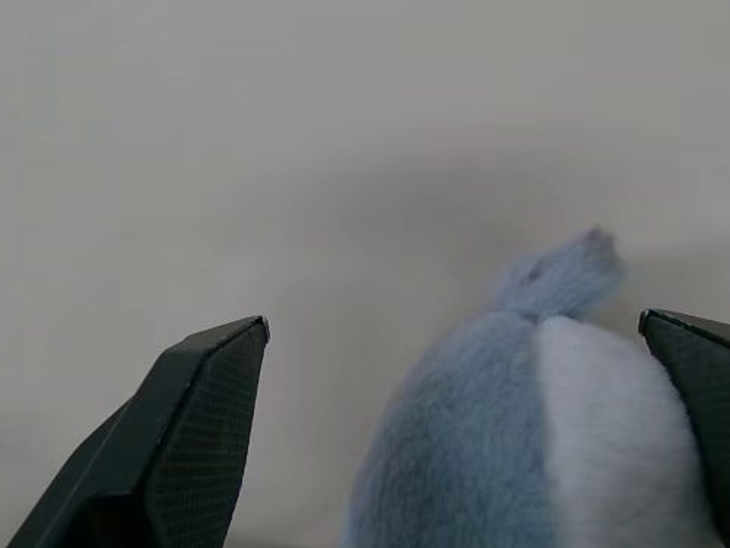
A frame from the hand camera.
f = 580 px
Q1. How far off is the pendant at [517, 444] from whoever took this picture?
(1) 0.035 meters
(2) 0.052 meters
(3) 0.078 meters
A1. 3

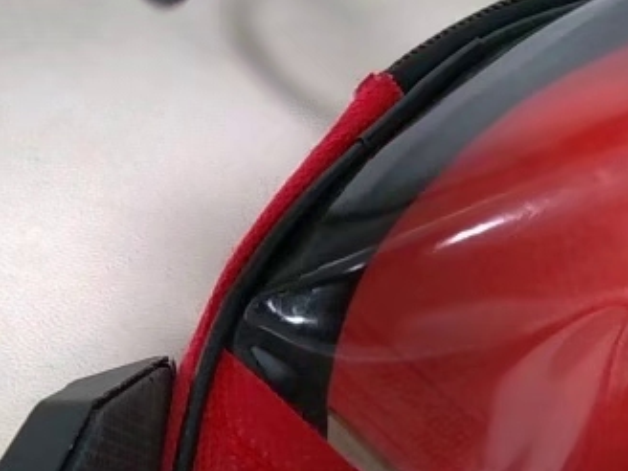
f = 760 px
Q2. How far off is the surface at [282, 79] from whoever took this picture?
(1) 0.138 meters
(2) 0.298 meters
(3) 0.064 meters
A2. 1

